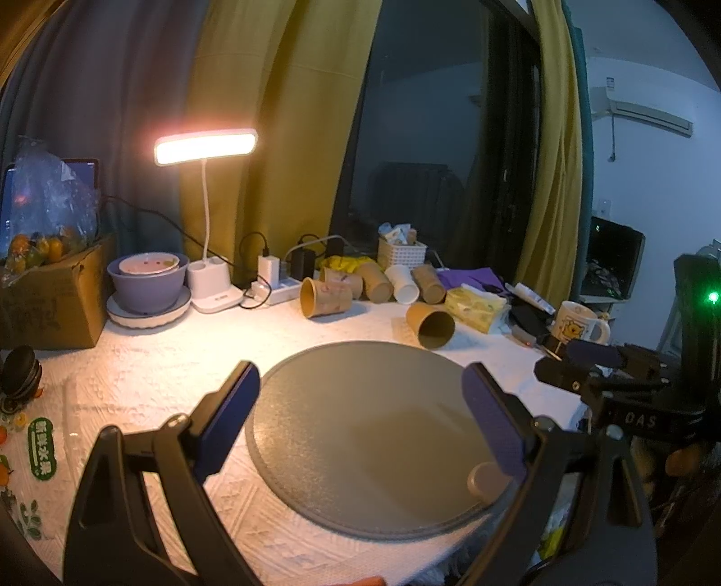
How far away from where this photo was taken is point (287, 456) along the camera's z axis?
22.1 centimetres

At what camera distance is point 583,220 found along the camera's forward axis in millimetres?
917

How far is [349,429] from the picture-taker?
0.267 metres

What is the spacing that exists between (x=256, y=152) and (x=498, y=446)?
58.6 centimetres

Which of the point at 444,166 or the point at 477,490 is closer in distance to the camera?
the point at 477,490

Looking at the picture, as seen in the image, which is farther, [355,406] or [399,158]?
[399,158]

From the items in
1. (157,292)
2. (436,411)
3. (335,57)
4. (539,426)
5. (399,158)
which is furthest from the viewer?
(399,158)

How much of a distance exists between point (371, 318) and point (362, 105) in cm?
55.3

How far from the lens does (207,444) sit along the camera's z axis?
0.067 meters

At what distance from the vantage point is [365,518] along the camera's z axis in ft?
0.558

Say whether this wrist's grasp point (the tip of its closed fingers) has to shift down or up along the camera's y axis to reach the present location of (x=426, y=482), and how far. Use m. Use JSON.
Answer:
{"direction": "down", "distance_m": 0.142}

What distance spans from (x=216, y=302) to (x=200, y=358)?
16.7cm

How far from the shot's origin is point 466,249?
1.244m

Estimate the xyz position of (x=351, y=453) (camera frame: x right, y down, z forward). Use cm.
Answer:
(-0.7, 15.7, 23.7)

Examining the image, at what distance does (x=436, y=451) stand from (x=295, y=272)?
1.529 ft

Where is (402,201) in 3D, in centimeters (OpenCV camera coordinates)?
(13.9, -29.0, 84.5)

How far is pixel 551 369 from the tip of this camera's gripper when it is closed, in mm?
135

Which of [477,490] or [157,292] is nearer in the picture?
[477,490]

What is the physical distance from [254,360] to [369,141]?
0.623 m

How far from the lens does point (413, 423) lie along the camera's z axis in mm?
282

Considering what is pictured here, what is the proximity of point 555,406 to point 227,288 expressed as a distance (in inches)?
24.66

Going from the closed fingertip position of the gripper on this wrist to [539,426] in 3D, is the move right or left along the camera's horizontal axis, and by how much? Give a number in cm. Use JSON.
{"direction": "right", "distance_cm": 5.8}

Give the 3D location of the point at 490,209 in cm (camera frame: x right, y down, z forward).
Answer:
(61.2, -38.4, 113.5)

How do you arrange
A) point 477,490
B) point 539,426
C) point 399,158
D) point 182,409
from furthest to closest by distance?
point 399,158 > point 182,409 > point 477,490 > point 539,426

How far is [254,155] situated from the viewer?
19.01 inches

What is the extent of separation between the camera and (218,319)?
0.441 meters

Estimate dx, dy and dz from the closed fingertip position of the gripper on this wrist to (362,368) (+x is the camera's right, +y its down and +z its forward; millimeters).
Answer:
(5, 72, 244)
